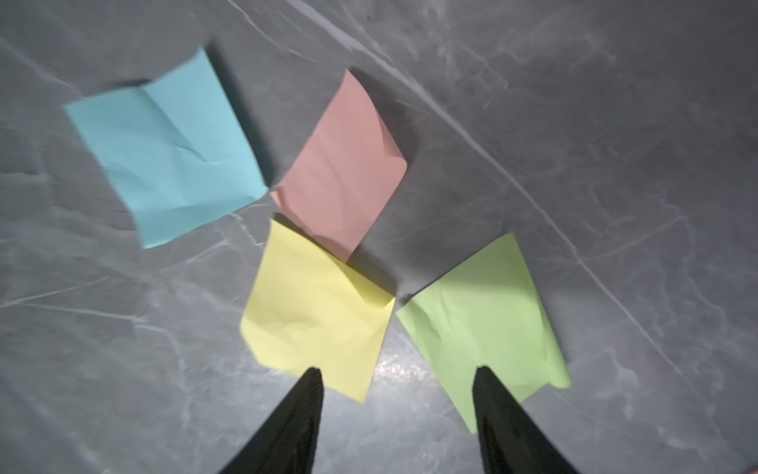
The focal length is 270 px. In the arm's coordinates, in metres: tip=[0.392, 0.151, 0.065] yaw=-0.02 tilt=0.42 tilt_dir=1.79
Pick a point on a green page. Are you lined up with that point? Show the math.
Green page: at (475, 320)
Spot straight below the gripper: (400, 326)
Gap right in the image ≈ 0.040 m
Gap up in the image ≈ 0.005 m
Image right, in the arm's axes = (cos(yaw), sin(yaw)) = (cos(-0.02), sin(-0.02)) = (1.000, -0.020)
Image up, in the arm's axes = (-sin(yaw), cos(yaw)) = (0.020, 1.000)
Move = gap right * image right + gap up * image up = 0.040 * (1.000, -0.020) + 0.005 * (0.020, 1.000) = (0.040, 0.004) m
New position = tip + move = (0.392, 0.151) + (0.040, 0.004) = (0.432, 0.155) m
Distance to move = sqrt(0.040^2 + 0.004^2) = 0.040 m
Lined up (within 0.02 m)? 0.040 >= 0.02, so no
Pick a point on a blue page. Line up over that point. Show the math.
Blue page: at (162, 134)
Spot straight below the gripper: (400, 326)
Gap right in the image ≈ -0.132 m
Gap up in the image ≈ 0.097 m
Image right, in the arm's axes = (cos(yaw), sin(yaw)) = (cos(-0.02), sin(-0.02)) = (1.000, -0.020)
Image up, in the arm's axes = (-sin(yaw), cos(yaw)) = (0.020, 1.000)
Move = gap right * image right + gap up * image up = -0.132 * (1.000, -0.020) + 0.097 * (0.020, 1.000) = (-0.130, 0.100) m
New position = tip + move = (0.392, 0.151) + (-0.130, 0.100) = (0.262, 0.251) m
Distance to move = sqrt((-0.130)^2 + 0.100^2) = 0.164 m
Lined up to begin with (within 0.02 m)? 0.164 >= 0.02, so no
